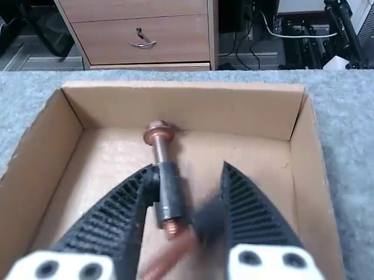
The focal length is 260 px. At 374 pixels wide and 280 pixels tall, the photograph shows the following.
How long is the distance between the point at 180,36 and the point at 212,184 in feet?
2.540

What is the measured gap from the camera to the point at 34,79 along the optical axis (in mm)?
237

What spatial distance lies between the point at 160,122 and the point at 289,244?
11.0cm

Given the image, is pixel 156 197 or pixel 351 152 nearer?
pixel 156 197

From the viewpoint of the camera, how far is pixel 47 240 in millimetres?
149

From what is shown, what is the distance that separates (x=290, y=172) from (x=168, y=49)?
809mm

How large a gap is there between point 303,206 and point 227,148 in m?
0.054

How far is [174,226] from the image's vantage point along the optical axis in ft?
0.452

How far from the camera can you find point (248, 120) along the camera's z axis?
0.518 ft

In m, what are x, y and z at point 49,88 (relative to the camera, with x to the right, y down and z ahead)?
(-0.114, -0.040, 0.226)

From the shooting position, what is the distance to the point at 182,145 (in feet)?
0.565

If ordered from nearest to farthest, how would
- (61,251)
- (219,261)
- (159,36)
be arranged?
(61,251)
(219,261)
(159,36)

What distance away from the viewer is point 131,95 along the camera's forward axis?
16.3 centimetres

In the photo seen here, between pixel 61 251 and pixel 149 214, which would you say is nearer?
pixel 61 251

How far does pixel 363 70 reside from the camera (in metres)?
0.192

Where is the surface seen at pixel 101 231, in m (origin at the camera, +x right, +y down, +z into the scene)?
(-0.027, 0.032, 0.088)

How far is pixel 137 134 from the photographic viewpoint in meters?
0.183
